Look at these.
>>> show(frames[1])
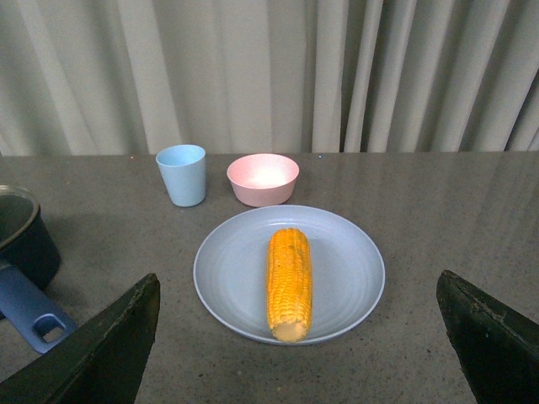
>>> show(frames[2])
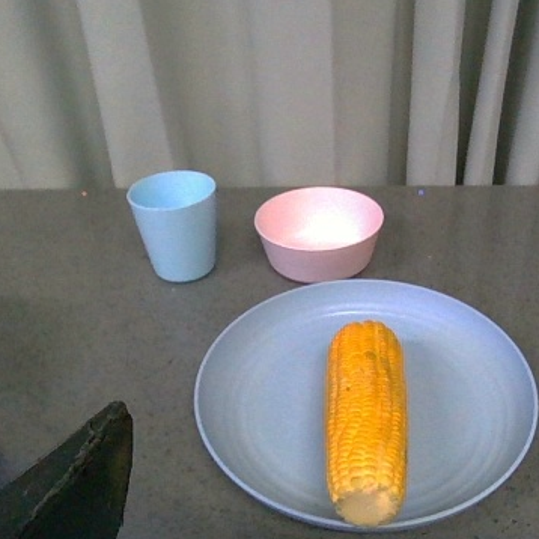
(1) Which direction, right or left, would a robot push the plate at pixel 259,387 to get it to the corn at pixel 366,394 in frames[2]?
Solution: Right
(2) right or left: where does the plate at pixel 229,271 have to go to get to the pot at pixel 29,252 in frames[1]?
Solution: Left
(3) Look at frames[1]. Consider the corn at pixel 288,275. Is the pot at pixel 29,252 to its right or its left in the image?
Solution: Left
